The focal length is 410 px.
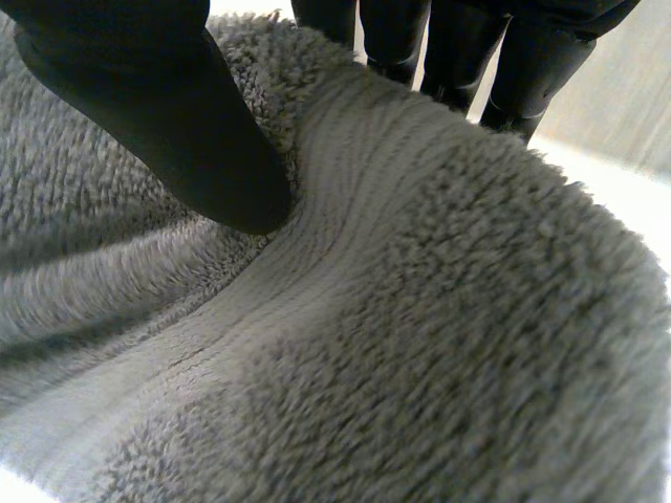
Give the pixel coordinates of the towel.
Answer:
(398, 335)

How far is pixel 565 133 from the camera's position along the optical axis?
1.906 ft

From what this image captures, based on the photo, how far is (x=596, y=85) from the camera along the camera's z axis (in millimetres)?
538

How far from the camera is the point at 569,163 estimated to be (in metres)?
0.522

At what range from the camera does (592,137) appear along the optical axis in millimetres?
556

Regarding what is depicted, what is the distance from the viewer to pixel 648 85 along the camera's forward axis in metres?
0.498

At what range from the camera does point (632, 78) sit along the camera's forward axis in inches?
19.99

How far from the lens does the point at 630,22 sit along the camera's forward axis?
496mm
